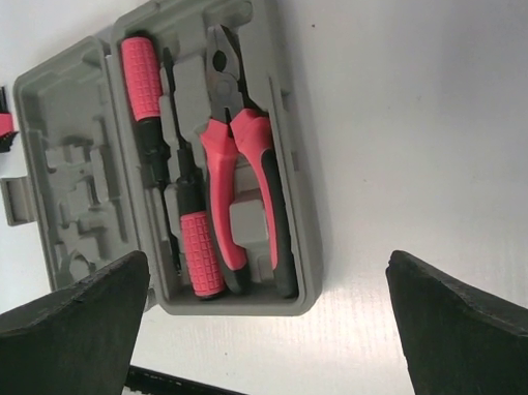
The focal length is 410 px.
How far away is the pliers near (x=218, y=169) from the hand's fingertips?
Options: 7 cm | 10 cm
10 cm
